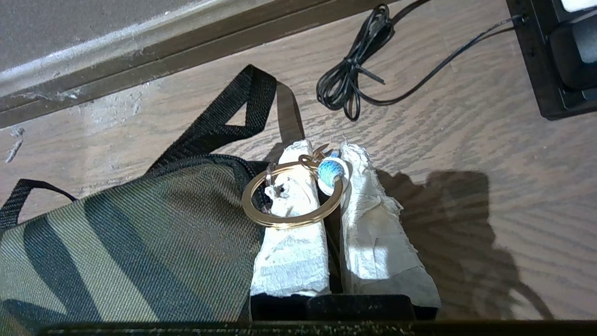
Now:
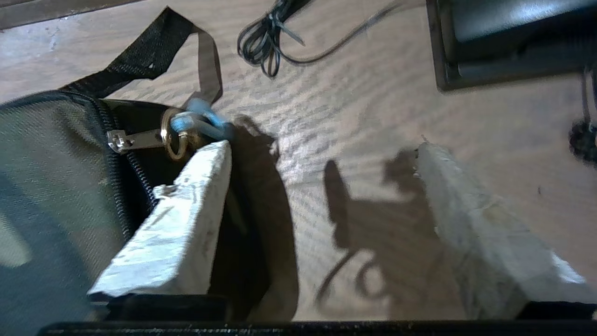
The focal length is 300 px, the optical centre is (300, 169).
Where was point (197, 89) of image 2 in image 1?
[278, 139]
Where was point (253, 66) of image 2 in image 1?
[333, 110]
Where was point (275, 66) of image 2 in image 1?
[356, 108]
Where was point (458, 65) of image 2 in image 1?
[582, 88]
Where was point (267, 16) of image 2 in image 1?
[346, 60]
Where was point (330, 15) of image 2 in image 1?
[408, 51]
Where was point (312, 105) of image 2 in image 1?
[399, 145]
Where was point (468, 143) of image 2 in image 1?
[590, 171]
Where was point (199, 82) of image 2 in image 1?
[279, 132]
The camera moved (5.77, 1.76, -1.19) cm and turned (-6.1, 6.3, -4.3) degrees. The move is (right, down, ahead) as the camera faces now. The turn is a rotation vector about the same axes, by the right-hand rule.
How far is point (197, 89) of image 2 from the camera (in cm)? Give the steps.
Same point in image 1: (278, 139)
Lens distortion: small
Without the rotation = (278, 139) rotated by (6.1, -6.3, 4.3) degrees = (247, 103)
Parallax in x = 247 - 197 = 50 px
Pixels from centre = 247 - 300 = -53 px
Depth = (focal length * move right - pixels from centre * move ahead) / parallax = (300 * 5.77 - (-53) * (-1.19)) / 50 = (1731 - 63.07) / 50 = 1667.93 / 50 = 33.4 cm
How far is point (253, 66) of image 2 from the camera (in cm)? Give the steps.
Same point in image 1: (333, 110)
Lens distortion: small
Without the rotation = (333, 110) rotated by (6.1, -6.3, 4.3) degrees = (306, 78)
Parallax in x = 306 - 253 = 53 px
Pixels from centre = 306 - 300 = 6 px
Depth = (focal length * move right - pixels from centre * move ahead) / parallax = (300 * 5.77 - 6 * (-1.19)) / 53 = (1731 - (-7.14)) / 53 = 1738.14 / 53 = 32.8 cm
